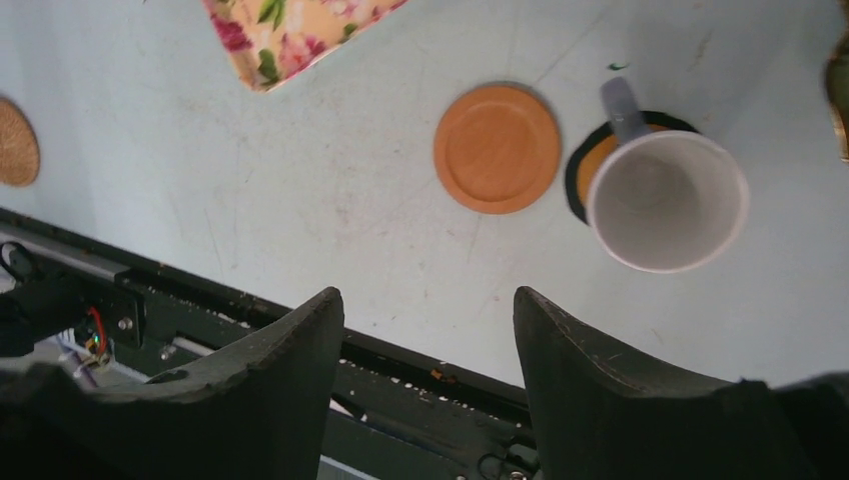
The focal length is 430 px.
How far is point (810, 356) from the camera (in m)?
0.283
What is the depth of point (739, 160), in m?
0.266
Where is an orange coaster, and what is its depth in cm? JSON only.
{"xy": [497, 142], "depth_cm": 30.4}
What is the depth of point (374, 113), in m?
0.332
